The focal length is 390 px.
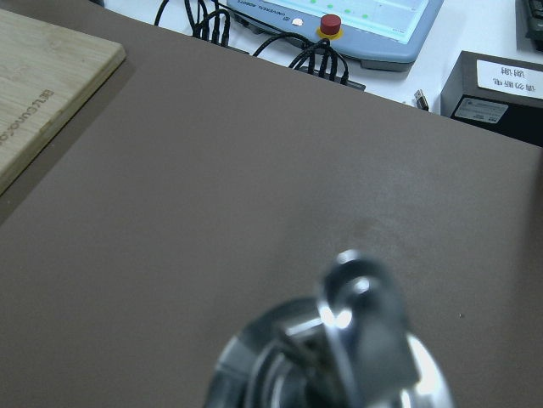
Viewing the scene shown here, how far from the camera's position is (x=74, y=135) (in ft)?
1.170

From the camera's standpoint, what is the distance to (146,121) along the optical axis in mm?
367

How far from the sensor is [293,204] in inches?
12.70

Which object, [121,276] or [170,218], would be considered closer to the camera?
[121,276]

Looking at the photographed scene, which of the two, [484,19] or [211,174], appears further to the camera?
[484,19]

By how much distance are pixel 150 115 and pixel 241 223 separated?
0.480 ft

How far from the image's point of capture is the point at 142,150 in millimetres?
349

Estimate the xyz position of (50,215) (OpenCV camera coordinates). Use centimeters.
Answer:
(-17.7, 1.0, 31.3)

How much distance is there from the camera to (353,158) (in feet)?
1.143

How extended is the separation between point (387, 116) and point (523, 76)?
0.214 m

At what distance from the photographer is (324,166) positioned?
343 mm

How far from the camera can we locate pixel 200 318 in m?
0.273

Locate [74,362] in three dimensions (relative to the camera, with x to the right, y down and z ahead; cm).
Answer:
(-13.0, 10.4, 25.6)

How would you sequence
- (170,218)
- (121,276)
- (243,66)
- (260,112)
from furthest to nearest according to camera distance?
(243,66) > (260,112) > (170,218) > (121,276)

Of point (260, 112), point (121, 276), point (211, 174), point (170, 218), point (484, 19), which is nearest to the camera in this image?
point (121, 276)

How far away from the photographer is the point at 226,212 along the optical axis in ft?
1.042

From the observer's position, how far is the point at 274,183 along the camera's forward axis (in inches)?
13.13

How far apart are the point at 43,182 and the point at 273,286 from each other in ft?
0.699

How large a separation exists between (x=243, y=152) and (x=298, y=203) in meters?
0.071

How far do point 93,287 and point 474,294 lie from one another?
0.276 meters

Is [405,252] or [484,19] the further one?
[484,19]

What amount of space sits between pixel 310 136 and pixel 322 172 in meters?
0.041

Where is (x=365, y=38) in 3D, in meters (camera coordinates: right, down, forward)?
(0.129, -0.228, 0.546)
